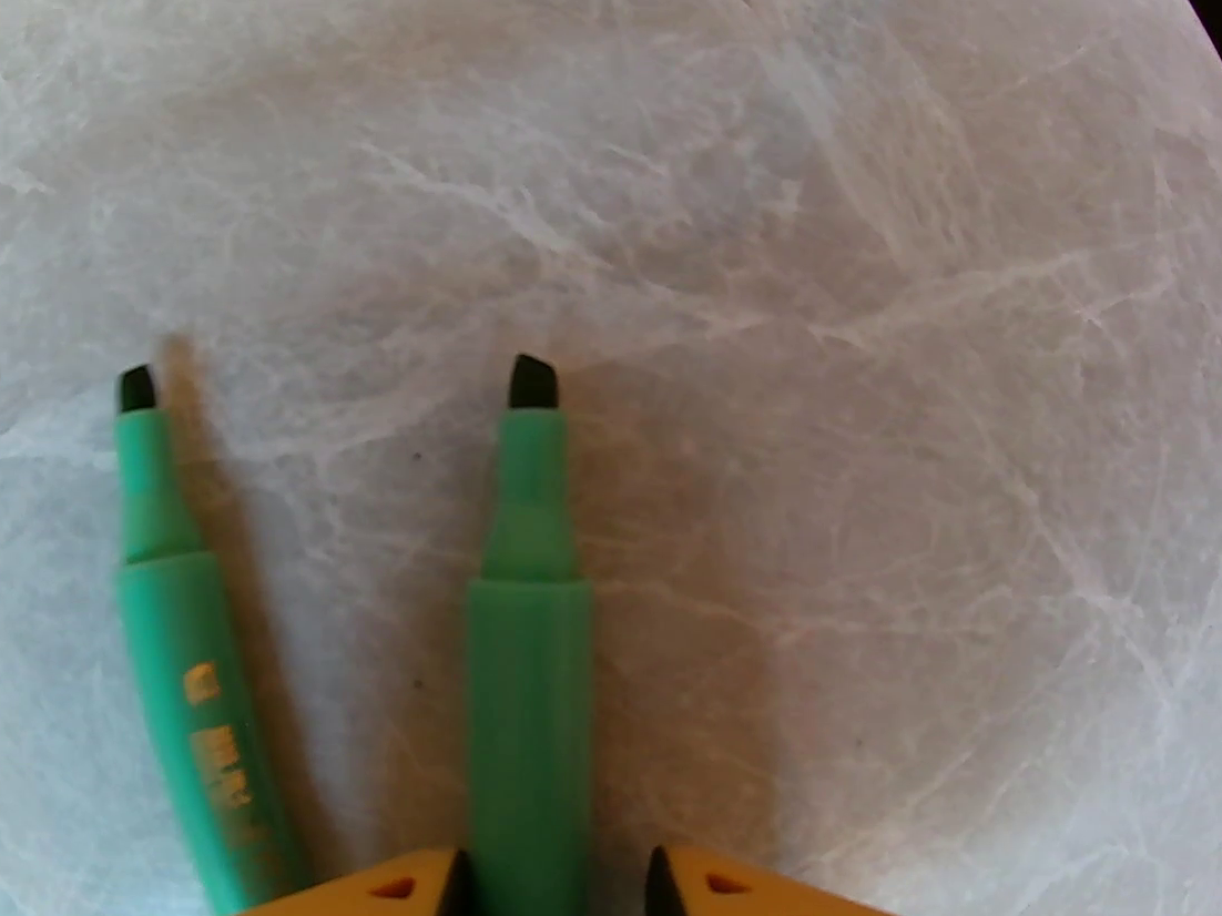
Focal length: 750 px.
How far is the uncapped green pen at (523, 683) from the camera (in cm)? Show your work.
Real size ~ 1.5 cm
Opposite edges: (467, 683), (592, 683)
Apparent size = 592 - 467 = 125 px
Depth = focal length * real size / apparent size = 750 * 1.5 / 125 = 9.0 cm
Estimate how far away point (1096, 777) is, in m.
0.095
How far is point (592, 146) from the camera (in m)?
0.097
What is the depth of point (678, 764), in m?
0.095
